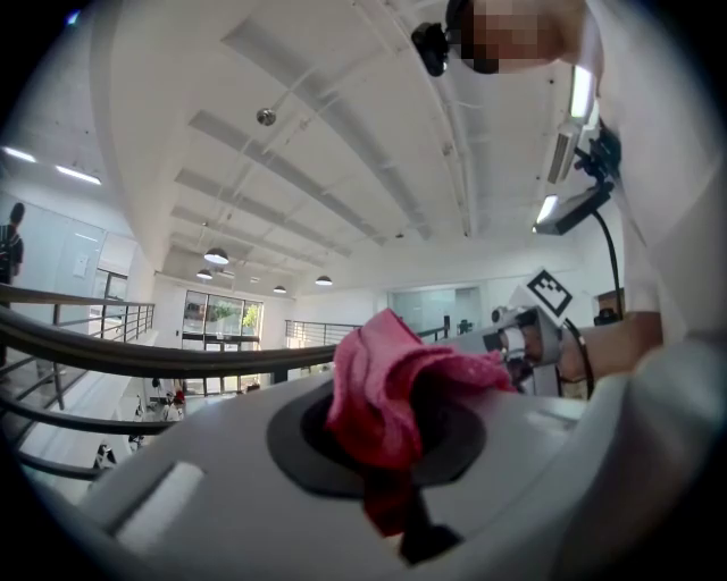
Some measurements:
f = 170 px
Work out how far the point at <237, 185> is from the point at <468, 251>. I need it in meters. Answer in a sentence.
The distance of the point at <237, 185> from the point at <468, 251> is about 5.14 m.
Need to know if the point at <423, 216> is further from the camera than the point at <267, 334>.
no
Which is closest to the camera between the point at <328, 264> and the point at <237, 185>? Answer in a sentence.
Between the point at <237, 185> and the point at <328, 264>, the nearer to the camera turns out to be the point at <237, 185>.
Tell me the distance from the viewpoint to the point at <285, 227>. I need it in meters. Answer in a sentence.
The image puts the point at <285, 227> at a depth of 3.67 m.
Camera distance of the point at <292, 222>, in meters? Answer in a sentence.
The z-distance from the camera to the point at <292, 222> is 3.74 m.
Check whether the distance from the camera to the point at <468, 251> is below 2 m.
no
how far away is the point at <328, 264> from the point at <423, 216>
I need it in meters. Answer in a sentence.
The point at <328, 264> lies at a distance from the point at <423, 216> of about 3.65 m.
